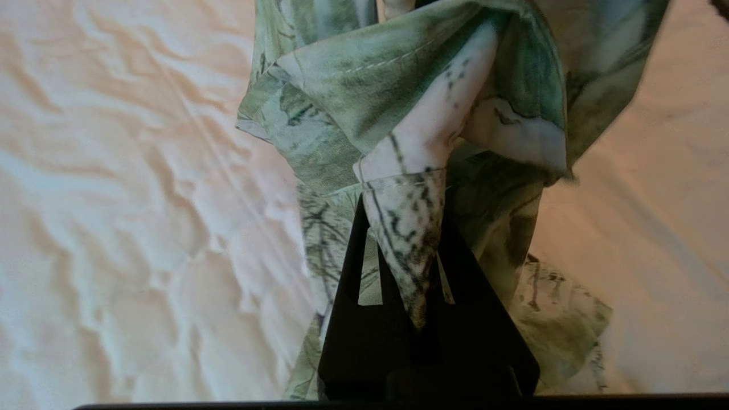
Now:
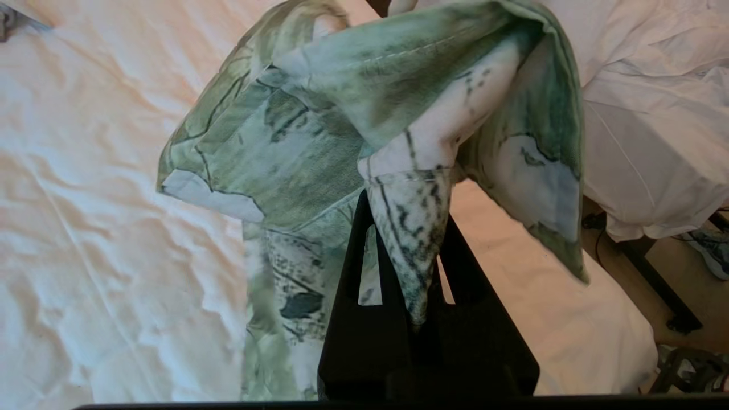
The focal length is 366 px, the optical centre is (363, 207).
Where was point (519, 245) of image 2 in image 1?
[712, 115]
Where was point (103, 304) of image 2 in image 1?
[228, 178]
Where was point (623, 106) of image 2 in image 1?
out of view
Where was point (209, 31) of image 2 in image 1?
out of view
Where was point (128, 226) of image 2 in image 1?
[241, 99]
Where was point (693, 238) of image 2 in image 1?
out of view
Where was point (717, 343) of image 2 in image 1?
out of view
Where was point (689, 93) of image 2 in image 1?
out of view
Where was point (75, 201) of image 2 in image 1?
[188, 73]
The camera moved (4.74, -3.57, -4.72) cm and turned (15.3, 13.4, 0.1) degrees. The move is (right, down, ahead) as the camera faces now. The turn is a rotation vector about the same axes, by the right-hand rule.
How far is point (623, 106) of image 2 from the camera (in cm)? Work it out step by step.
Same point in image 1: out of view, so can't triangulate
Depth ≈ 83.4 cm
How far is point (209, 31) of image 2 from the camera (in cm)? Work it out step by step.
Same point in image 1: out of view, so can't triangulate
Depth ≈ 57.3 cm
